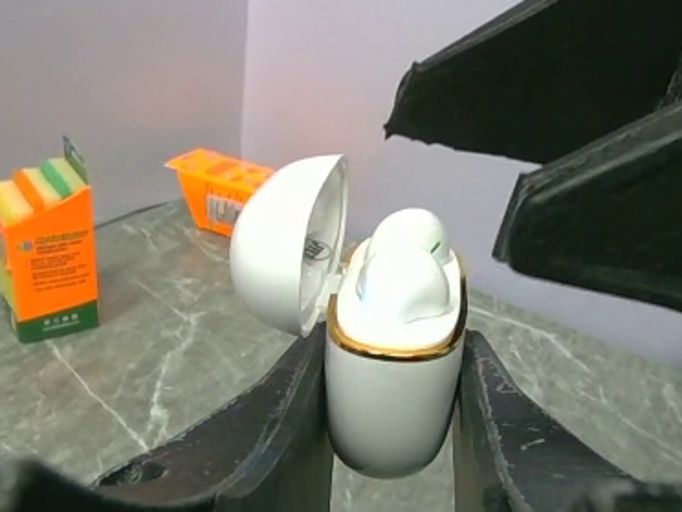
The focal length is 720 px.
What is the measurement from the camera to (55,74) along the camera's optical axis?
0.77 m

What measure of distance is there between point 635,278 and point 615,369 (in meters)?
0.65

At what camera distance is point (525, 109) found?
0.514ft

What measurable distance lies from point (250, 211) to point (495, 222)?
2.367 ft

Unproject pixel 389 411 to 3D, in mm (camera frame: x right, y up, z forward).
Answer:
(8, -24, 113)

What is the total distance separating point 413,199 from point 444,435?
772mm

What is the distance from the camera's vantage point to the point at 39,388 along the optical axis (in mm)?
611

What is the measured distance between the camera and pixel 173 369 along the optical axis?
0.65 metres

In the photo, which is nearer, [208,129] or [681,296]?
[681,296]

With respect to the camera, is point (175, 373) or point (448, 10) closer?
point (175, 373)

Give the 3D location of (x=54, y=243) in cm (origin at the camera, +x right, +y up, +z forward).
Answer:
(-23.7, 1.1, 63.0)

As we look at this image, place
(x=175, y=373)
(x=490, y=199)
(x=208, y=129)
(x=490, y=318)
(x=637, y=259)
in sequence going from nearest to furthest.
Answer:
(x=637, y=259) < (x=175, y=373) < (x=490, y=318) < (x=490, y=199) < (x=208, y=129)

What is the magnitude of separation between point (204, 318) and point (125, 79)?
0.990 ft

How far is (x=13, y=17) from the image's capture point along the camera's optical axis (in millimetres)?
713

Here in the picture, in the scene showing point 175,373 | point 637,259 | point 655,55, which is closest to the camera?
point 637,259

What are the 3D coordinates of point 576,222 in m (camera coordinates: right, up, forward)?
(0.034, 0.005, 0.101)

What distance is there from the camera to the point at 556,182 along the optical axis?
0.334 feet

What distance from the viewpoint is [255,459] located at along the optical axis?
0.271 feet

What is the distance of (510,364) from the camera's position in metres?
0.70

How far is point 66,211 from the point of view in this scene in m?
0.62

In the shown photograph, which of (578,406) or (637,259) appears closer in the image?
(637,259)

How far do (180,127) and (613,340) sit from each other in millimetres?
584

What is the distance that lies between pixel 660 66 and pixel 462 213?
27.35 inches
